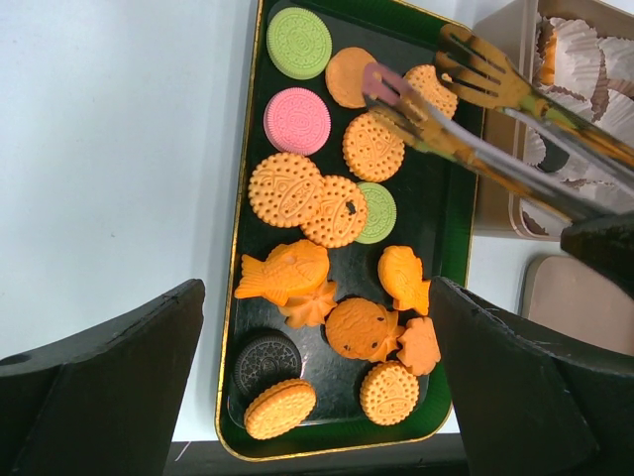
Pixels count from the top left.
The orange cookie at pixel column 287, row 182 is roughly 46 mm across.
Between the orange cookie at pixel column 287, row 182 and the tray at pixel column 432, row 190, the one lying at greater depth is the tray.
